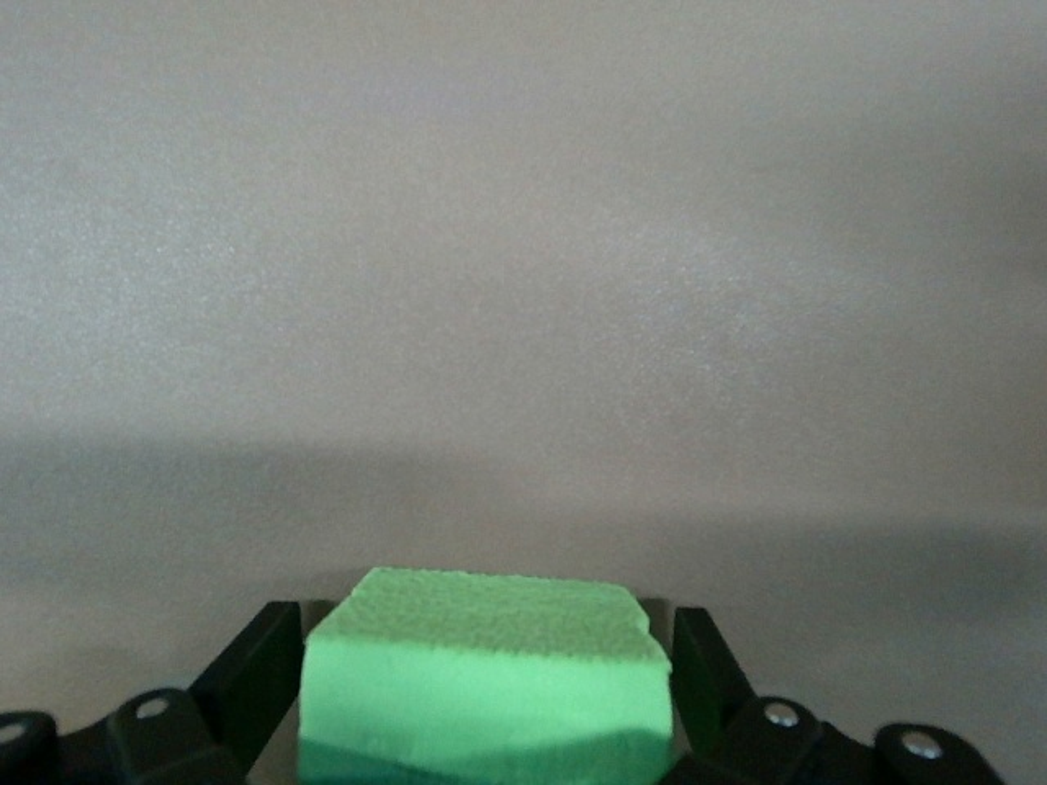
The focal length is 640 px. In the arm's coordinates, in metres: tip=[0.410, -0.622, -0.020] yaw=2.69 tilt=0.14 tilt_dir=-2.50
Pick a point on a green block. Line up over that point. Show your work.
Green block: at (488, 671)
Where the gripper would land: (488, 639)
Offset right in the picture ≈ 0.000 m
Offset up in the picture ≈ 0.014 m, ignoring height (the point only appears below the landing spot because of the viewpoint)
Picture right, in the arm's axes = (cos(yaw), sin(yaw)) = (cos(2.69), sin(2.69)) = (-0.900, 0.436)
Picture up, in the arm's axes = (-sin(yaw), cos(yaw)) = (-0.436, -0.900)
Move = offset right · picture right + offset up · picture up = 0.000 · (-0.900, 0.436) + 0.014 · (-0.436, -0.900) = (-0.006, -0.013) m
New position = tip + move = (0.410, -0.622) + (-0.006, -0.013) = (0.404, -0.635) m
Length of the move = √((-0.006)² + (-0.013)²) = 0.014 m
Lined up already (within 0.02 m)? 0.014 < 0.02, so yes
